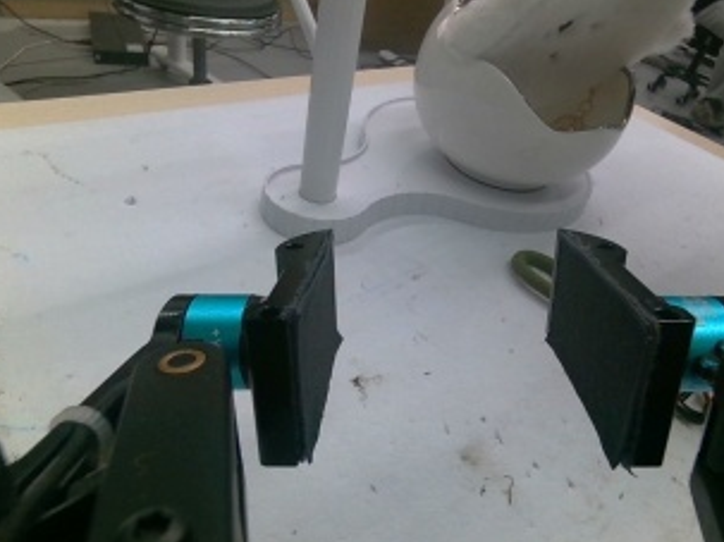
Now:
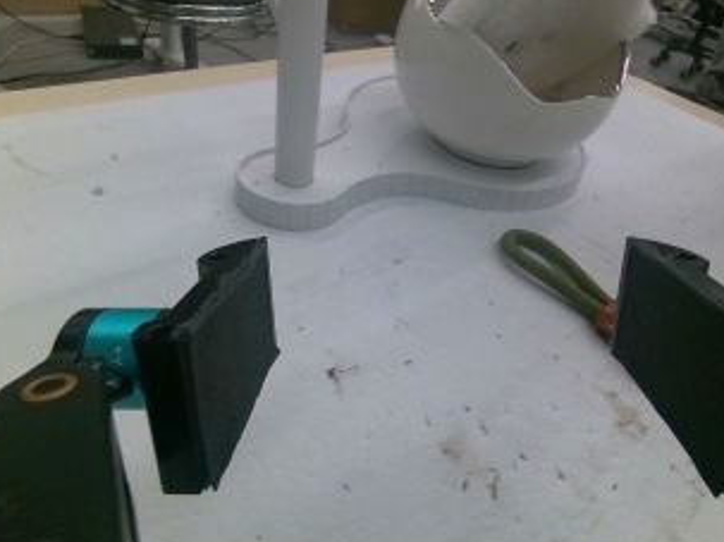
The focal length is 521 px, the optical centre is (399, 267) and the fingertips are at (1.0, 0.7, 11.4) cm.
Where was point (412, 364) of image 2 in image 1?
[431, 375]
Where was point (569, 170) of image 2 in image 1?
[576, 195]
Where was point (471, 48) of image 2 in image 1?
[488, 75]
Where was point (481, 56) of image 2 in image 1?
[497, 82]
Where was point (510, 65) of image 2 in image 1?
[522, 92]
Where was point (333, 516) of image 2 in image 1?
[362, 515]
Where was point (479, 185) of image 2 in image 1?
[490, 206]
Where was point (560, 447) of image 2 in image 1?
[570, 457]
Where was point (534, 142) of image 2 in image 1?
[543, 166]
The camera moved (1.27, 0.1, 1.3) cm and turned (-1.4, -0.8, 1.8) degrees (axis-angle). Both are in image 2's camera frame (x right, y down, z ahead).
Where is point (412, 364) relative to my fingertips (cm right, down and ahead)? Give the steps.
In image 1: (431, 375)
Lens distortion: small
Corrected for the turn = (431, 375) rotated by (1.4, 0.8, -1.8) degrees = (441, 361)
Parallax in x = 441 - 412 = 29 px
Pixels from centre = 441 - 399 = 42 px
Depth = (focal length * move right - pixels from centre * move ahead) / parallax = (521 * 1.27 - 42 * 1.3) / 29 = (661.67 - 54.6) / 29 = 607.07 / 29 = 20.9 cm
Right of the camera = (x - centre x) * depth / focal length = (412 - 399) * 20.9 / 521 = 0.5 cm
Down from the camera = (y - centre y) * depth / focal length = (364 - 267) * 20.9 / 521 = 3.9 cm
From the fingertips = (right, down, depth) - fingertips = (0.5, 3.9, 20.9) - (1.0, 0.7, 11.4) = (-0.5, 3.2, 9.5) cm
Between the fingers? no
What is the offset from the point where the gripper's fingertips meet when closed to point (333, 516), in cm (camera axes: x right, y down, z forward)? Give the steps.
In image 1: (362, 515)
Lens distortion: small
Corrected for the turn = (362, 515) rotated by (1.4, 0.8, -1.8) degrees = (377, 500)
Parallax in x = 377 - 333 = 44 px
Pixels from centre = 377 - 399 = -22 px
Depth = (focal length * move right - pixels from centre * move ahead) / parallax = (521 * 1.27 - (-22) * 1.3) / 44 = (661.67 - (-28.6)) / 44 = 690.27 / 44 = 15.7 cm
Right of the camera = (x - centre x) * depth / focal length = (333 - 399) * 15.7 / 521 = -2.0 cm
Down from the camera = (y - centre y) * depth / focal length = (516 - 267) * 15.7 / 521 = 7.5 cm
From the fingertips = (right, down, depth) - fingertips = (-2.0, 7.5, 15.7) - (1.0, 0.7, 11.4) = (-3.0, 6.8, 4.3) cm
Between the fingers? no
